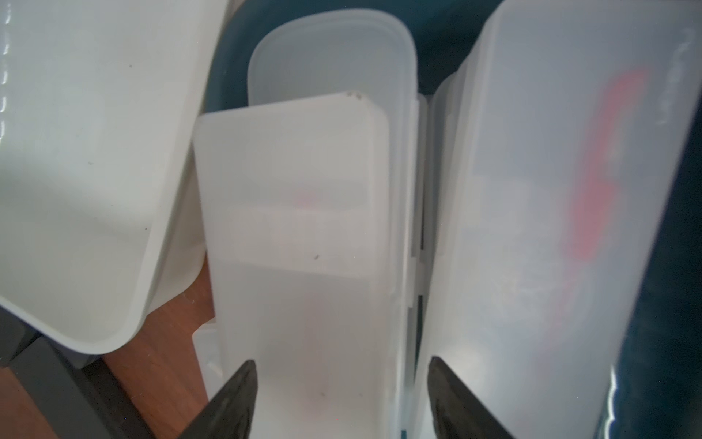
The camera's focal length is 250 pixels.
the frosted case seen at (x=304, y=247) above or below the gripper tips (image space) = Above.
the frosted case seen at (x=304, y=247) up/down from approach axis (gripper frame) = Up by 4 centimeters.
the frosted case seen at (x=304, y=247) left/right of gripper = Left.
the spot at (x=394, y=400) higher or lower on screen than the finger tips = Lower.
